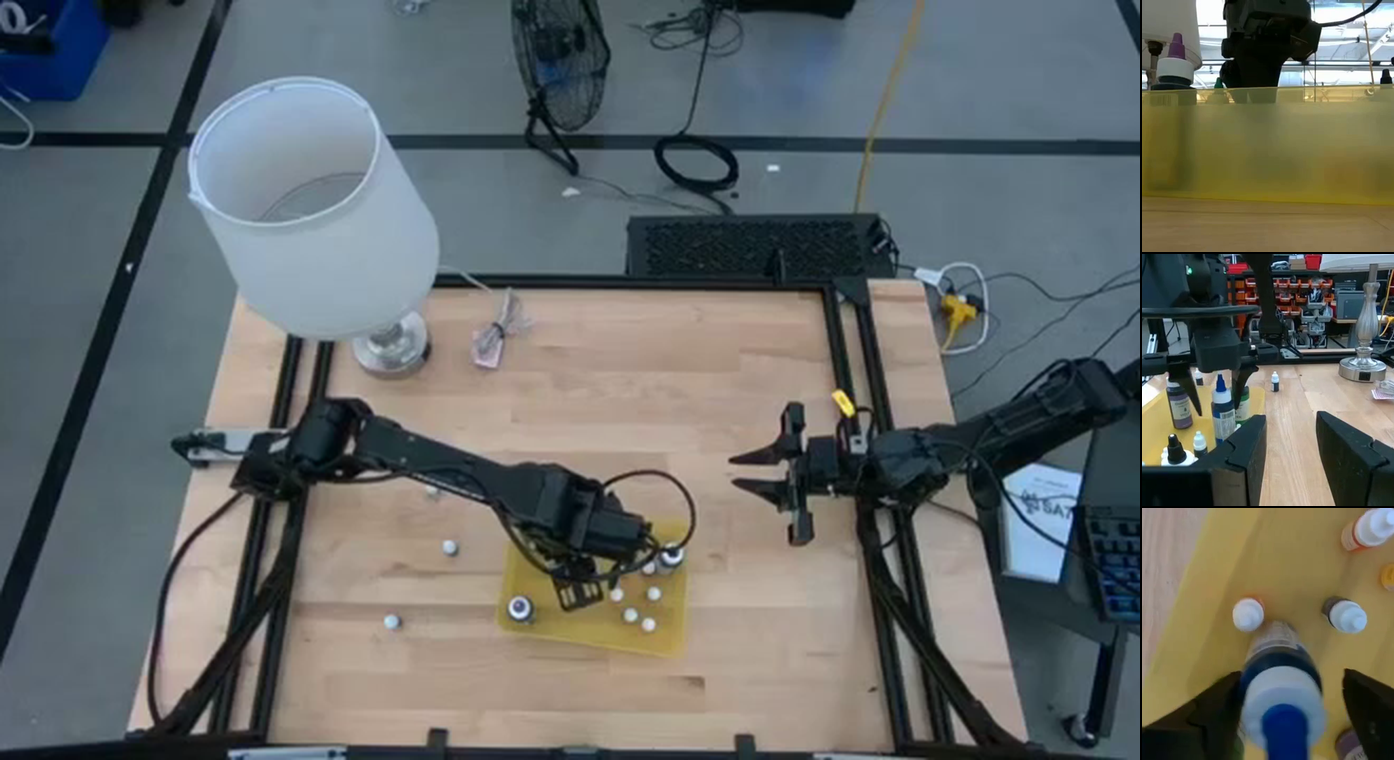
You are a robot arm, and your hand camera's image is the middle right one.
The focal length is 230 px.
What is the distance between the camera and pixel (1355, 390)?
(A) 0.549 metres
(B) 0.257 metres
A
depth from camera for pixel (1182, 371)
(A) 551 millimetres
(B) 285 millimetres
B
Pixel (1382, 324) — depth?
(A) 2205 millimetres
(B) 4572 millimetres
A
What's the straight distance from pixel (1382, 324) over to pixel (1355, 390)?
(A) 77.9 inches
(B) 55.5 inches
A
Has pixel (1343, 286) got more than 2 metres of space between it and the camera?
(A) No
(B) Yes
B
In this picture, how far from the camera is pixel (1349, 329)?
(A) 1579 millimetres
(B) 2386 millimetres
B
